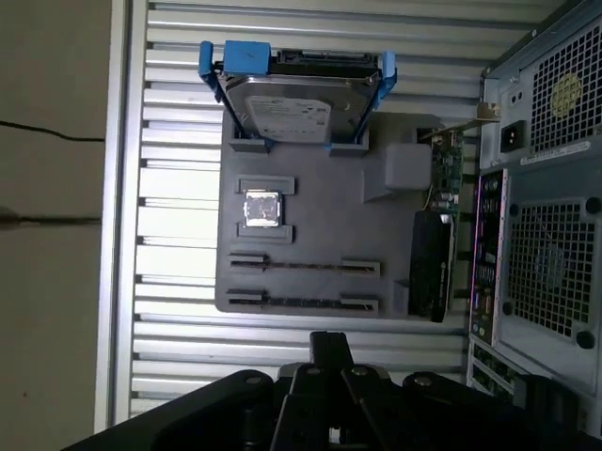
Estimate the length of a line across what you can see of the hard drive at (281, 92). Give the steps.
Actual span ≈ 11.1 cm
Opposite edges: (210, 87), (380, 100)
Span in the image = √((380 - 210)² + (100 - 87)²) = 170 px
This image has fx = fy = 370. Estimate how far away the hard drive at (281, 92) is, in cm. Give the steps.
Depth = focal length · actual span / span in the image = 370 · 11.1 / 170 = 24.2 cm
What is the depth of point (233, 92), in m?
0.243
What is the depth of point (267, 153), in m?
0.366
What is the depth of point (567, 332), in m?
0.242
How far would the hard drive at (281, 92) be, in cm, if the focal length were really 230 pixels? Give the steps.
Depth = focal length · actual span / span in the image = 230 · 11.1 / 170 = 15.0 cm
